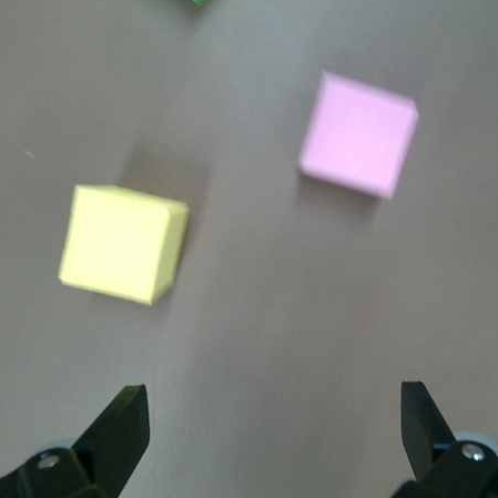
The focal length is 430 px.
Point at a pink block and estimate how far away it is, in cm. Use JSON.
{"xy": [361, 131], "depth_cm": 27.4}
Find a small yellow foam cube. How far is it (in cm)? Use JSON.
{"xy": [126, 234], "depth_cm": 27.3}
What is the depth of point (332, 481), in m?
0.359
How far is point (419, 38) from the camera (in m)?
0.325
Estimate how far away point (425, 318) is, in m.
0.349
